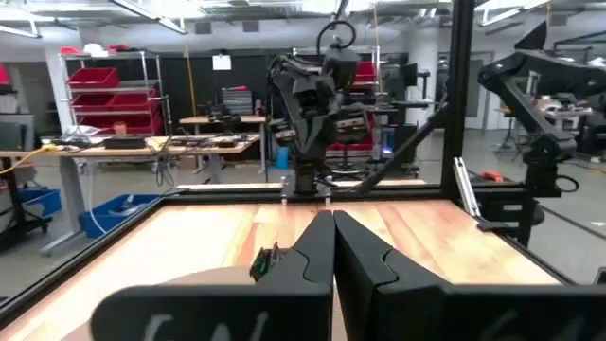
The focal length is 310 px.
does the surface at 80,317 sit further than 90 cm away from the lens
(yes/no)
no

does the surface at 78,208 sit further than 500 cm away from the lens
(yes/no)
no

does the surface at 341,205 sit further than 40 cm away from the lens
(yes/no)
yes

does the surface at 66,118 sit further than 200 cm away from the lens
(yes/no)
yes

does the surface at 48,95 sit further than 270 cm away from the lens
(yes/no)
yes

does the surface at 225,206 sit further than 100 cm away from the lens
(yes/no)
no

